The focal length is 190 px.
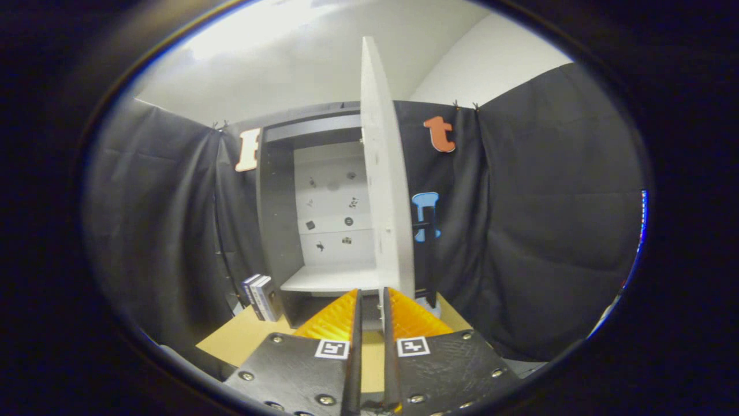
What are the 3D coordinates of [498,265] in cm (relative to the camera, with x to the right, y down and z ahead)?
(76.0, 34.9, 93.6)

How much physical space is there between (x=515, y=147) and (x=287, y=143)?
111.4cm

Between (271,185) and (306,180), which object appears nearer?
(271,185)

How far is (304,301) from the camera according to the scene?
2.334 feet

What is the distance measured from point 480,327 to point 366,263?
1110 mm

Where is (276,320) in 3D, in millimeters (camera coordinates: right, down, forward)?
(-470, 585, 691)

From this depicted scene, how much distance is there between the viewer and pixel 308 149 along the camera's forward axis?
32.52 inches

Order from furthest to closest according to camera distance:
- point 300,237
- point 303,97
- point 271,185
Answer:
1. point 303,97
2. point 300,237
3. point 271,185

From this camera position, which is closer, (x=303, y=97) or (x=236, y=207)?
(x=236, y=207)

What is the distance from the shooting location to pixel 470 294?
107.2cm

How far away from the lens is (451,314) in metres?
0.691

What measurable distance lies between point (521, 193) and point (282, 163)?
3.828ft

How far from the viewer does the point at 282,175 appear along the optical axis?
0.688 metres

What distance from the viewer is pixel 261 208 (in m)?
0.512

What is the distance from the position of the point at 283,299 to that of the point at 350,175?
0.645 metres

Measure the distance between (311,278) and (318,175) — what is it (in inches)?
20.20

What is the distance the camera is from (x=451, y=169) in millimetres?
1002

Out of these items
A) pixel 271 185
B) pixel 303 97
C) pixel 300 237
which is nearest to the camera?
pixel 271 185

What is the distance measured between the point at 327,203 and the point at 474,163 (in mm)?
884

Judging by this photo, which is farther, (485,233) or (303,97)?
(303,97)

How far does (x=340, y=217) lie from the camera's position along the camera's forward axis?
82.5cm

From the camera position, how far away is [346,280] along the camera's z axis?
1.983ft

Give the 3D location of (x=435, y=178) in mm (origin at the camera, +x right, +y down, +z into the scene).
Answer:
(345, -235, 1002)
